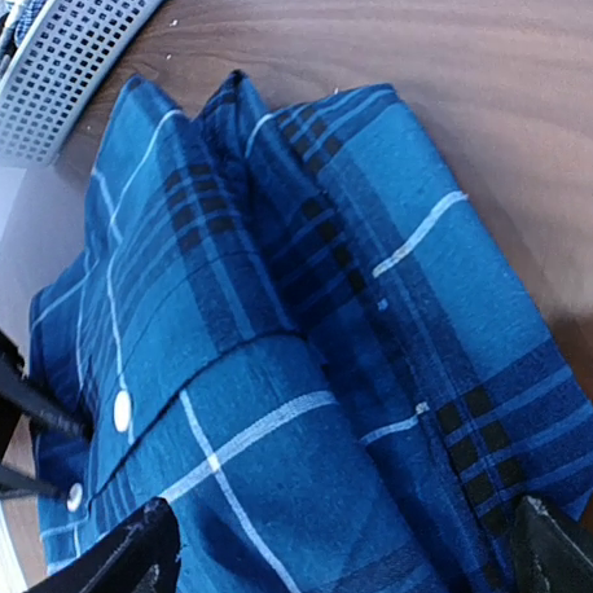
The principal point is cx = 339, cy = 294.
Q: If the gripper's fingertips are the origin and the axes are the camera's (x right, y down, z forward), what are the white button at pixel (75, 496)'s coordinates in mm?
A: -120, 36, 66
